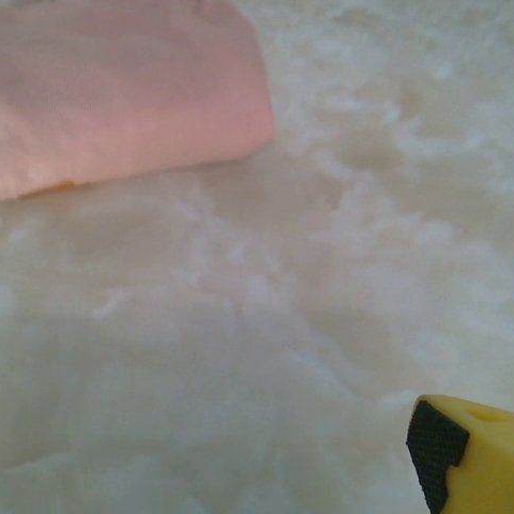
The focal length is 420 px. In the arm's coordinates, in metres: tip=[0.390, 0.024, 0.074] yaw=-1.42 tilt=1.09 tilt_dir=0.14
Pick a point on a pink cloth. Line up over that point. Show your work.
Pink cloth: at (40, 95)
Spot straight below the gripper: (194, 466)
Error right in the image ≈ -0.072 m
Error up in the image ≈ 0.142 m
Image right, in the arm's axes = (cos(yaw), sin(yaw)) = (cos(-1.42), sin(-1.42)) = (0.150, -0.989)
Image up, in the arm's axes = (-sin(yaw), cos(yaw)) = (0.989, 0.150)
Move = error right × image right + error up × image up = -0.072 × (0.150, -0.989) + 0.142 × (0.989, 0.150) = (0.130, 0.093) m
Goal = tip + move = (0.390, 0.024) + (0.130, 0.093) = (0.520, 0.117) m
Length of the move = √(0.130² + 0.093²) = 0.160 m
Lined up before the move (within 0.02 m)? 0.160 ≥ 0.02, so no
